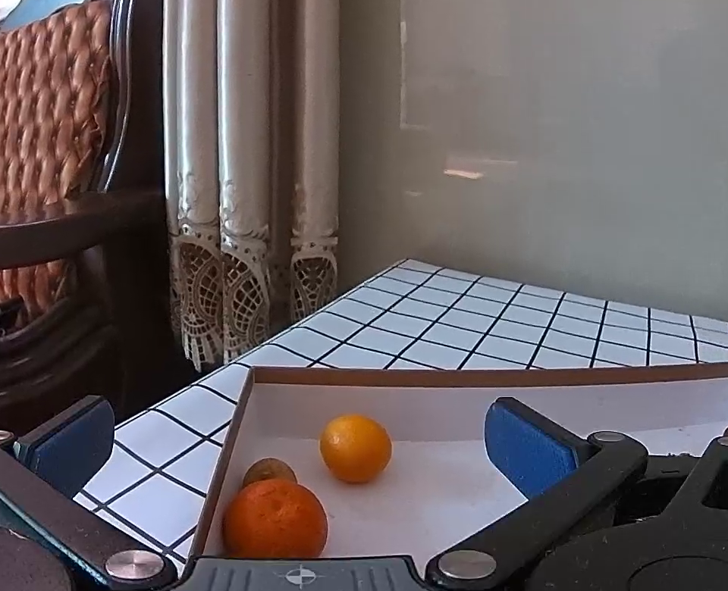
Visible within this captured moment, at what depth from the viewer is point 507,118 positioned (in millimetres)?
593

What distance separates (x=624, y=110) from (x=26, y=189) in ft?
2.62

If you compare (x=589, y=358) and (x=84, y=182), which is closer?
(x=589, y=358)

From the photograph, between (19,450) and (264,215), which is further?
(264,215)

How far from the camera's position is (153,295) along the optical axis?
709 mm

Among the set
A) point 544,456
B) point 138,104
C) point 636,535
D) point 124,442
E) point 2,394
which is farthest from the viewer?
point 138,104

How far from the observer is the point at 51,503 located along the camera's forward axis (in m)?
0.07

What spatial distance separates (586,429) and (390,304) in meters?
0.25

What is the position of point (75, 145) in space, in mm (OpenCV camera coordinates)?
(-384, -201, 672)

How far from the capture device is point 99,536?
6.4cm

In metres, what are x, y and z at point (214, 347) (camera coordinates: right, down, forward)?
(-0.180, 0.064, 0.671)

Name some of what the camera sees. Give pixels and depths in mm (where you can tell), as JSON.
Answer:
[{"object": "brownish fruit", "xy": [269, 472]}, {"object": "curtain", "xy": [248, 45], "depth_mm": 553}]

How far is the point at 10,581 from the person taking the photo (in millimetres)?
50

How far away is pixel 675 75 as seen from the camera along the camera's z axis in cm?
49.4

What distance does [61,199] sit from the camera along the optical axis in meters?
0.68

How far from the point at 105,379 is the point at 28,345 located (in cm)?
11.4

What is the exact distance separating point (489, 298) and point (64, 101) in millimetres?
626

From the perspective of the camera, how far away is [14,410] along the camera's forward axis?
56.1cm
